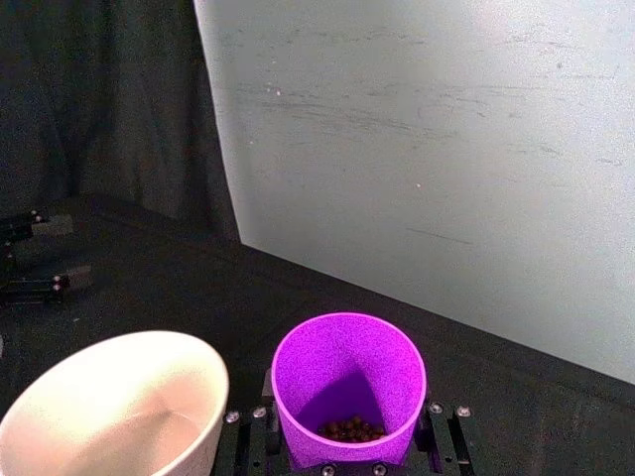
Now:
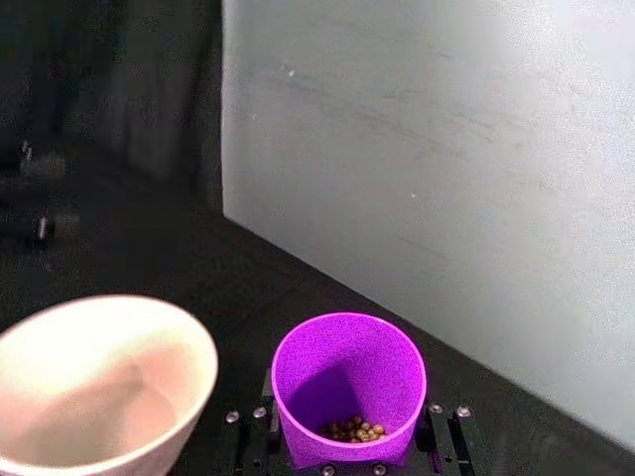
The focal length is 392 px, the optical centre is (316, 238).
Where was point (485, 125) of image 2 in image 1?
[474, 101]
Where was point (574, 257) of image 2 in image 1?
[595, 214]
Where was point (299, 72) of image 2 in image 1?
[285, 90]
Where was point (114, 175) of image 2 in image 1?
[129, 222]
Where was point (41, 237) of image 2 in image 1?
[57, 292]
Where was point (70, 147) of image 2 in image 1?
[87, 205]
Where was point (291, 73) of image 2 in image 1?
[278, 93]
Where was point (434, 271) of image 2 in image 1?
[455, 256]
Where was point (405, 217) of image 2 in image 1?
[415, 209]
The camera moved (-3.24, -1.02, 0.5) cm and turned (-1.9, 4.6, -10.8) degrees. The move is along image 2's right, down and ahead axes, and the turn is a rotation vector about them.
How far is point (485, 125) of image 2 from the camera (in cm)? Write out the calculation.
In image 1: (474, 101)
Lens distortion: small
Without the rotation = (474, 101) rotated by (1.9, -4.6, 10.8) degrees = (463, 119)
Parallax in x = 463 − 485 = -22 px
Pixels from centre = 463 − 316 = 147 px
Depth = (focal length × move right − pixels from centre × move ahead) ÷ parallax = (392 × (-3.24) − 147 × 0.5) ÷ (-22) = (-1270.08 − 73.5) ÷ (-22) = -1343.58 ÷ (-22) = 61.1 cm
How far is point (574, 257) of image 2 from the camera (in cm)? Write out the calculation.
In image 1: (595, 214)
Lens distortion: small
Without the rotation = (595, 214) rotated by (1.9, -4.6, 10.8) degrees = (551, 250)
Parallax in x = 551 − 574 = -23 px
Pixels from centre = 551 − 316 = 235 px
Depth = (focal length × move right − pixels from centre × move ahead) ÷ parallax = (392 × (-3.24) − 235 × 0.5) ÷ (-23) = (-1270.08 − 117.5) ÷ (-23) = -1387.58 ÷ (-23) = 60.3 cm
